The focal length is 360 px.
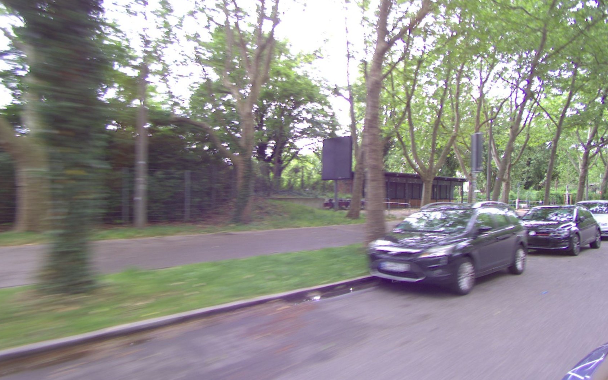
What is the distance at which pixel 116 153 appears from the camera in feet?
48.8

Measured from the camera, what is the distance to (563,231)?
10.5 m

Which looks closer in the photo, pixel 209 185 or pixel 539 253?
pixel 539 253

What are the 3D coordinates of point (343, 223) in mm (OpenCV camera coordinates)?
(1849, 1543, 17181)

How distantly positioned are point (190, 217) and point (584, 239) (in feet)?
46.7

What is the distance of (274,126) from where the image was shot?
91.2 ft

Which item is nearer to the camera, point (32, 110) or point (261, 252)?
point (32, 110)

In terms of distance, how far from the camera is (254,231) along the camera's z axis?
1315 cm

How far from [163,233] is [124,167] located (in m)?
5.25

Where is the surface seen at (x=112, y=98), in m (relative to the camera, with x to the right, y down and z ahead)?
(-2.68, -1.23, 4.94)

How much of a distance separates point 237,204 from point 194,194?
8.04 ft

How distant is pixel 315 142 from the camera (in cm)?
3474

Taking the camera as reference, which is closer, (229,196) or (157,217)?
(157,217)

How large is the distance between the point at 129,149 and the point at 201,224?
4536 millimetres

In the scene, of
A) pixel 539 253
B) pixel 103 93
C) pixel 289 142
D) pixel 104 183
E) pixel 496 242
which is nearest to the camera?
pixel 103 93

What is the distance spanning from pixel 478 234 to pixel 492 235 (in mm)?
387

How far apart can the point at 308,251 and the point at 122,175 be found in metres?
8.46

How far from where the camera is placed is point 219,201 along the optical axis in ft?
61.4

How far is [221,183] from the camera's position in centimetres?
1858

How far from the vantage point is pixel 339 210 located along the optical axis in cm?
2276

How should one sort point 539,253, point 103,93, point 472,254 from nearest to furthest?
1. point 103,93
2. point 472,254
3. point 539,253

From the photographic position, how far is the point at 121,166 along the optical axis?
15118mm

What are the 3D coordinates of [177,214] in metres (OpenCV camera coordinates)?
(-5.50, 1.02, 15.29)
